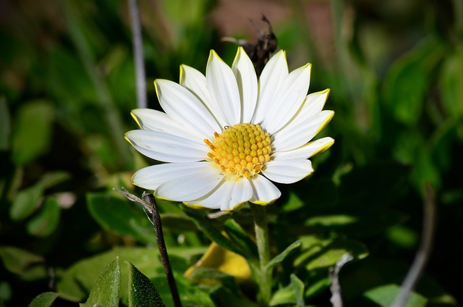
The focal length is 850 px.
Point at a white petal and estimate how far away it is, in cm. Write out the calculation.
Location: (166, 146)
Opposite edges: (125, 137), (206, 154)
Apparent span = sqrt((206 - 125)**2 + (154 - 137)**2) = 83 px
Physical span ~ 2.1 cm
Depth = focal length * physical span / apparent span = 850 * 2.1 / 83 = 21.5 cm
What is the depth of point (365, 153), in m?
0.310
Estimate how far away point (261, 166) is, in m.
0.217
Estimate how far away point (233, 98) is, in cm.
22.6
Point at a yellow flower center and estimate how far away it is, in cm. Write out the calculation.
Location: (239, 150)
Opposite edges: (206, 158), (270, 144)
Apparent span = sqrt((270 - 206)**2 + (158 - 144)**2) = 66 px
Physical span ~ 1.7 cm
Depth = focal length * physical span / apparent span = 850 * 1.7 / 66 = 21.9 cm
